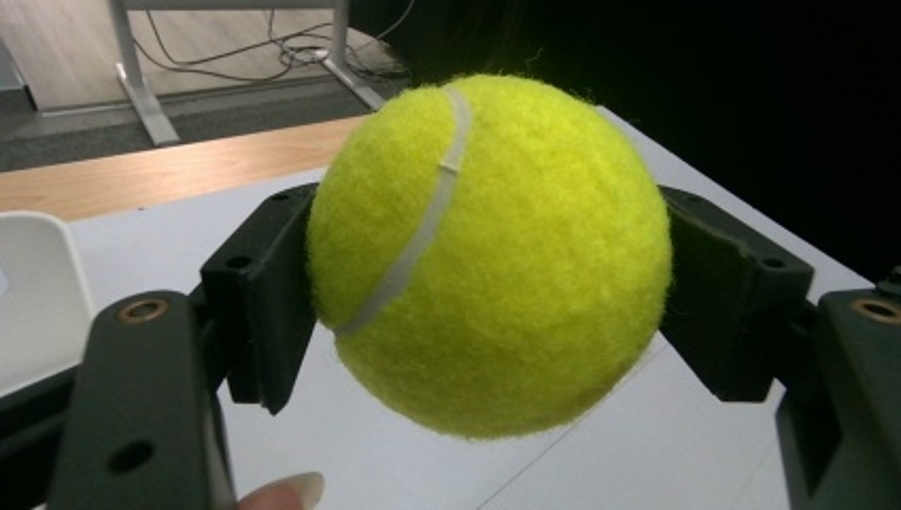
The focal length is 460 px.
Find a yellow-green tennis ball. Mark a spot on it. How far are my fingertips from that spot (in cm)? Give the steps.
Where the fingertips would meet: at (470, 235), depth ≈ 10.8 cm
Yellow-green tennis ball: at (489, 247), depth ≈ 5.6 cm
Forward = object depth - fingertip depth = 5.6 - 10.8 = -5.2 cm
Right of the fingertips ≈ 0.0 cm
Down from the fingertips ≈ 0.4 cm
Distance = √(forward² + right² + down²) = √((-5.2)² + 0.0² + 0.4²) = 5.2 cm
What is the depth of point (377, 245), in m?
0.061
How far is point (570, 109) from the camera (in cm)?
6.5
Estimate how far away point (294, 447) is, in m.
0.245
